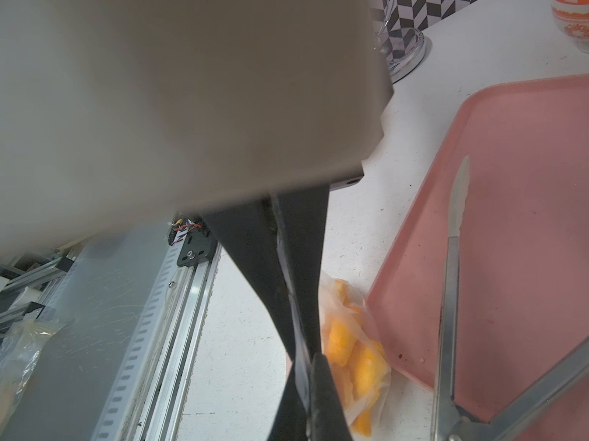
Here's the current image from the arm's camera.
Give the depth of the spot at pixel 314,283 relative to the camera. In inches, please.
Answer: 3.8
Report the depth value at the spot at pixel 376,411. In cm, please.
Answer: 15.8
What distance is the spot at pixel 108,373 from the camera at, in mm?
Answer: 324
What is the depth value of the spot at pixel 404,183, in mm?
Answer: 283
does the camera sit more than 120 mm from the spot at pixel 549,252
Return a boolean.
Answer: true
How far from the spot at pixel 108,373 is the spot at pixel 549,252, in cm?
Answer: 49.0
